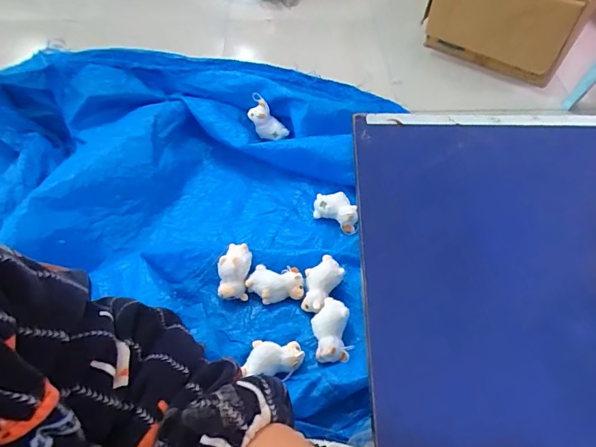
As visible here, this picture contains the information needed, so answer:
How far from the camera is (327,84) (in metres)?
1.24

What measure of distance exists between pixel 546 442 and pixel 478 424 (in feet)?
0.15

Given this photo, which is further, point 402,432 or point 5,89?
point 5,89

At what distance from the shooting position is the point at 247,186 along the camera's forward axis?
111.5cm

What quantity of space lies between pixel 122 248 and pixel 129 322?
727 mm

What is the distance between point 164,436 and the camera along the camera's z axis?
0.843ft

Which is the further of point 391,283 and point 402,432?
point 391,283

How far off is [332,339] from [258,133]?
637mm

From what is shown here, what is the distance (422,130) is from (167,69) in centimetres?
86.3

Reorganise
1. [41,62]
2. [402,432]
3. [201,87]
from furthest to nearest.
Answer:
[201,87]
[41,62]
[402,432]

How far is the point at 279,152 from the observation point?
110.0 cm

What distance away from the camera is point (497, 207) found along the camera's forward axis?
40.9cm

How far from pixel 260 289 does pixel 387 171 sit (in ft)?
1.75

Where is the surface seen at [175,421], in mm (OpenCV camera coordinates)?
(-73, 119, 256)

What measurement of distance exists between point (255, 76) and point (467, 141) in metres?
0.84

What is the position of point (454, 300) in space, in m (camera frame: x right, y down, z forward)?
(0.138, 0.068, 0.361)

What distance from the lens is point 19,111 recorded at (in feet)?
3.69

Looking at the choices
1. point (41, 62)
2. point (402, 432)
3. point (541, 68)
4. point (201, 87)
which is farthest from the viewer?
point (541, 68)

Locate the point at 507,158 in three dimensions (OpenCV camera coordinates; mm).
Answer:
(229, -71, 445)

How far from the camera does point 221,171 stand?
1.14 meters

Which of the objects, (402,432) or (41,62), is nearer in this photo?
(402,432)

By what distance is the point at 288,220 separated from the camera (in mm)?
1068

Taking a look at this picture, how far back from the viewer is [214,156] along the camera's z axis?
116.7 cm
